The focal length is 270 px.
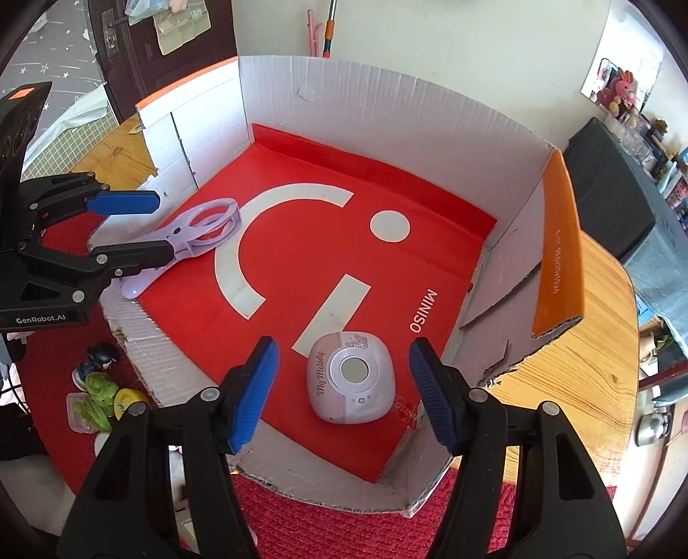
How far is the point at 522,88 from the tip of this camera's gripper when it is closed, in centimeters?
126.2

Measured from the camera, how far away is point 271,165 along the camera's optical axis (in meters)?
0.258

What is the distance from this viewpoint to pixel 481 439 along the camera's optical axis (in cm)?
5.3

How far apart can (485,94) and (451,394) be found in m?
1.278

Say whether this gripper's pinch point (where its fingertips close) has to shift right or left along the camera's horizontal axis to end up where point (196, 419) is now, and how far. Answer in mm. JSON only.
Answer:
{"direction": "left", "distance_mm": 43}

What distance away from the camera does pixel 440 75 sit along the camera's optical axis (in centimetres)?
87.5

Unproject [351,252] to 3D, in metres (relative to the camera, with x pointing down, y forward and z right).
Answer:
(-0.018, 0.204, 0.007)

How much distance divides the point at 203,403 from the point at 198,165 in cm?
26.4

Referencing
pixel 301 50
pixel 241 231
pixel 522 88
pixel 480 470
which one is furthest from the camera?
pixel 301 50

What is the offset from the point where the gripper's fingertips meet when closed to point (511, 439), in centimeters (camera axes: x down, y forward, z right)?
(1.4, -7.2, 5.1)

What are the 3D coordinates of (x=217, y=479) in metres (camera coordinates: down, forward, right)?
(0.047, 0.042, -0.028)

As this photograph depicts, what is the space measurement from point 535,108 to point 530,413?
1.282m

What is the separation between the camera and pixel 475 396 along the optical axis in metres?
0.070

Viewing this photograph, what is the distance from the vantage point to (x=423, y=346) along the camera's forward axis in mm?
101

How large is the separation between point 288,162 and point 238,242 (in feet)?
0.358

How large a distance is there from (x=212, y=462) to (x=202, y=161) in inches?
11.38

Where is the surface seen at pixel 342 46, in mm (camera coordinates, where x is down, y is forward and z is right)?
(-1120, 946, 1)

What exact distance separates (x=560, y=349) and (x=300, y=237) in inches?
9.92

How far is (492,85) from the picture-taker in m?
0.787

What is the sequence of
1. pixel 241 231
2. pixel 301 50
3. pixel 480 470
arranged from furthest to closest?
1. pixel 301 50
2. pixel 241 231
3. pixel 480 470

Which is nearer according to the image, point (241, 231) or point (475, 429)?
point (475, 429)

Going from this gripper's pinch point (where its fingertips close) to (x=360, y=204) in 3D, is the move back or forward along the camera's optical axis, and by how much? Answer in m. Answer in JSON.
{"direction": "forward", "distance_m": 0.100}

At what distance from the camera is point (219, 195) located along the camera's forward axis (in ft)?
0.777

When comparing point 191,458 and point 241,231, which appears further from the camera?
point 241,231

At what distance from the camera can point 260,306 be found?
182 mm

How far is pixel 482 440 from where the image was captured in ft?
0.172

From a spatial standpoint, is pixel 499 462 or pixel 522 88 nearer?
pixel 499 462
